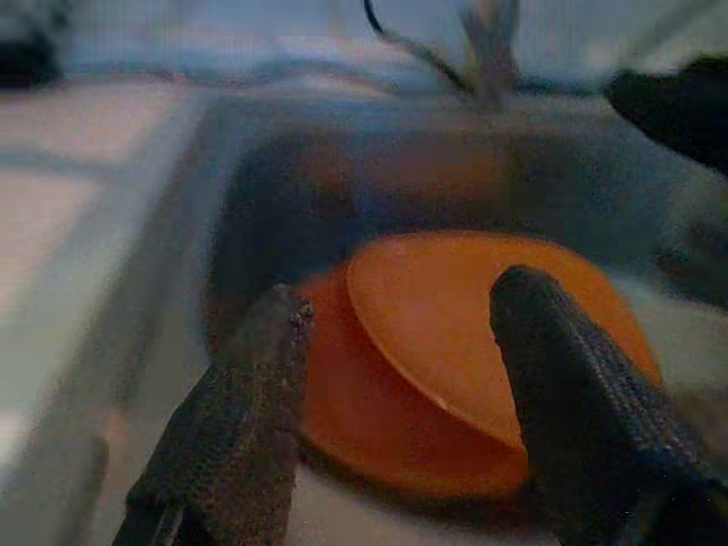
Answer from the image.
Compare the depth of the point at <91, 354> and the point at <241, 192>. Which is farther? the point at <241, 192>
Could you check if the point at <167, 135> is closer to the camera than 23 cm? no
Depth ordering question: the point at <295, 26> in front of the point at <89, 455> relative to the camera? no
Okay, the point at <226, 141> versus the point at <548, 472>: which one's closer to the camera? the point at <548, 472>
